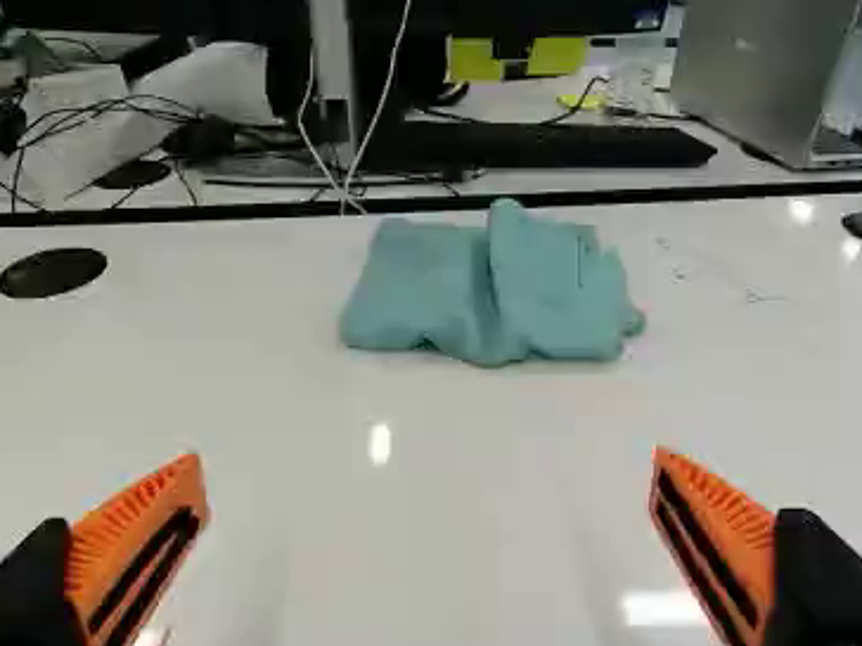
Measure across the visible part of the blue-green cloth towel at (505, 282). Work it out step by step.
Real size: about 22.2 cm
Endpoints: (358, 282), (624, 282)
Size in the image = 624 - 358 = 266 px
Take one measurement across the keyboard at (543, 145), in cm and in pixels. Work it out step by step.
Real size: about 42.6 cm
Endpoints: (370, 145), (711, 145)
Size in the image = 711 - 370 = 341 px
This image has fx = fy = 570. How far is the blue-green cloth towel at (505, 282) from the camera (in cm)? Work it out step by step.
Depth = focal length * real size / size in the image = 570 * 22.2 / 266 = 47.6 cm
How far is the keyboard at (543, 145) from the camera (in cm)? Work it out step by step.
Depth = focal length * real size / size in the image = 570 * 42.6 / 341 = 71.2 cm
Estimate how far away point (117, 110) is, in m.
0.62
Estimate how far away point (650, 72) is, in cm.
78.6
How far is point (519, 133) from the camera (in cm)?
72.5
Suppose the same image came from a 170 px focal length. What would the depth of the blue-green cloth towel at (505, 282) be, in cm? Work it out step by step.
Depth = focal length * real size / size in the image = 170 * 22.2 / 266 = 14.2 cm
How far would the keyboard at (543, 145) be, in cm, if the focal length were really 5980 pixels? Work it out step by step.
Depth = focal length * real size / size in the image = 5980 * 42.6 / 341 = 747.1 cm
